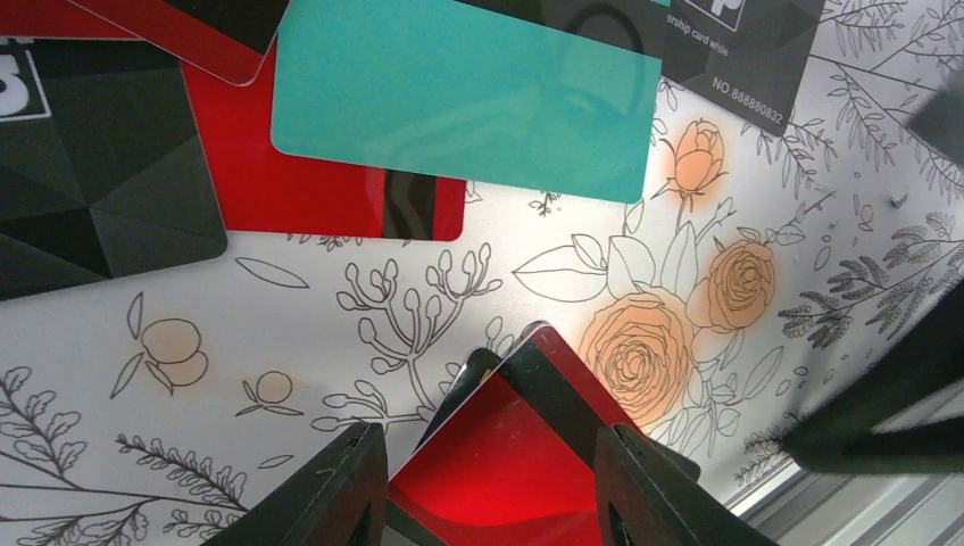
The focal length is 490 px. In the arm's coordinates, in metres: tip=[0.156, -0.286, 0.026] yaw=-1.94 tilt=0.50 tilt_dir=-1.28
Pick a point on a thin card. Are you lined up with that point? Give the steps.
Thin card: pixel (108, 204)
Going straight down, the gripper lands at: (460, 411)
Error right in the picture ≈ -0.062 m
Error up in the picture ≈ 0.048 m
Picture right, in the arm's axes = (cos(yaw), sin(yaw)) = (cos(-1.94), sin(-1.94)) = (-0.361, -0.933)
Picture up, in the arm's axes = (-sin(yaw), cos(yaw)) = (0.933, -0.361)
Move = error right × picture right + error up × picture up = -0.062 × (-0.361, -0.933) + 0.048 × (0.933, -0.361) = (0.067, 0.041) m
Goal = tip + move = (0.156, -0.286) + (0.067, 0.041) = (0.223, -0.245) m
Distance to move = √(0.067² + 0.041²) = 0.079 m
Lined up (within 0.02 m)? 0.079 ≥ 0.02, so no
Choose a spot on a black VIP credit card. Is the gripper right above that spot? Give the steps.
Black VIP credit card: pixel (738, 40)
Going straight down, the gripper lands at: (460, 411)
Error right in the picture ≈ 0.078 m
Error up in the picture ≈ 0.088 m
Picture right, in the arm's axes = (cos(yaw), sin(yaw)) = (cos(-1.94), sin(-1.94)) = (-0.361, -0.933)
Picture up, in the arm's axes = (-sin(yaw), cos(yaw)) = (0.933, -0.361)
Move = error right × picture right + error up × picture up = 0.078 × (-0.361, -0.933) + 0.088 × (0.933, -0.361) = (0.054, -0.105) m
Goal = tip + move = (0.156, -0.286) + (0.054, -0.105) = (0.210, -0.391) m
Distance to move = √(0.054² + (-0.105)²) = 0.118 m
Lined up (within 0.02 m)? 0.118 ≥ 0.02, so no
